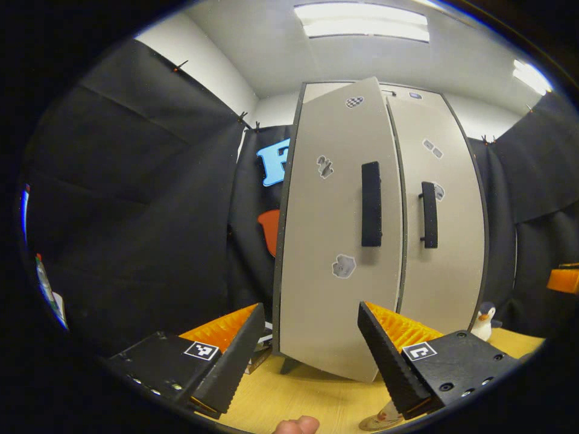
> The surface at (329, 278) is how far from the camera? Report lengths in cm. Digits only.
24.1
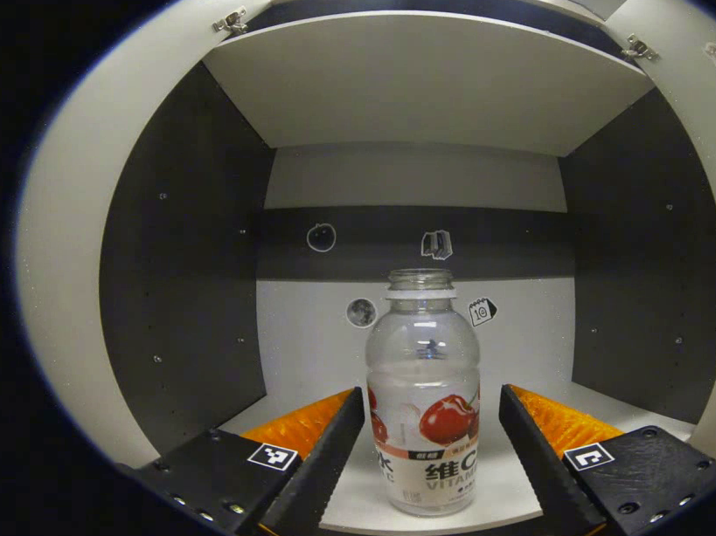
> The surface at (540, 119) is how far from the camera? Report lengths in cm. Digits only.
24.8
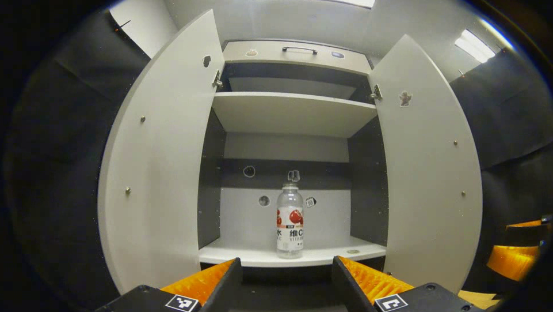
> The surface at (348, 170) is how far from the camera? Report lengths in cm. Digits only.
64.0
